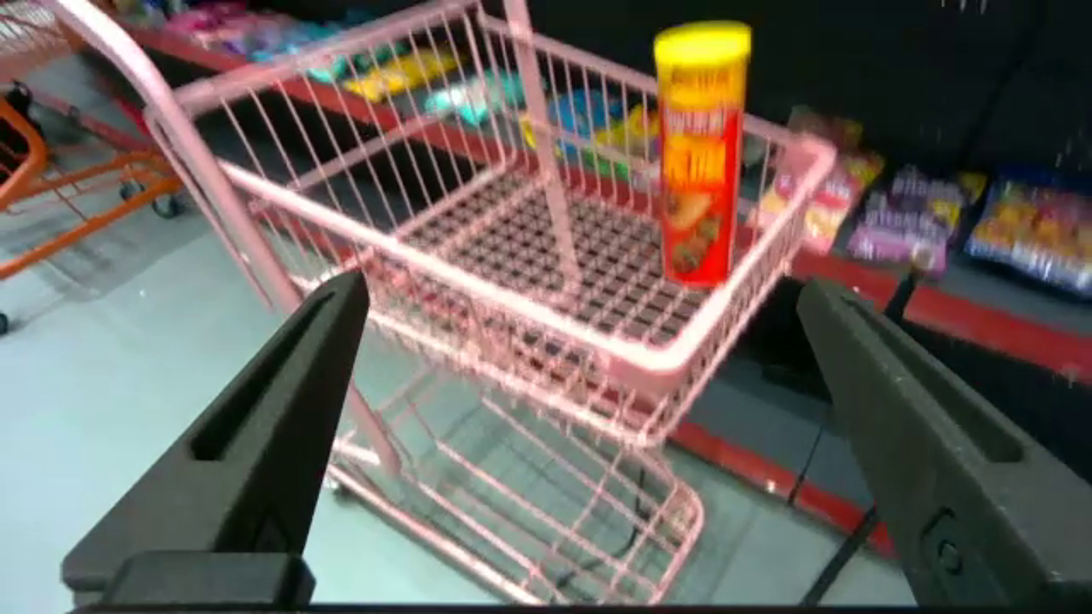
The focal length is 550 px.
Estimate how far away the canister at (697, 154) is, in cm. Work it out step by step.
True size ≈ 6.3 cm
Opposite edges: (661, 154), (741, 154)
Size in pixels = 741 - 661 = 80 px
Depth = focal length × true size / size in pixels = 550 × 6.3 / 80 = 43.3 cm
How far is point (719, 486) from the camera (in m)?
1.02
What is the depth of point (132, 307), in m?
1.44
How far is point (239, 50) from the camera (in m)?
1.20
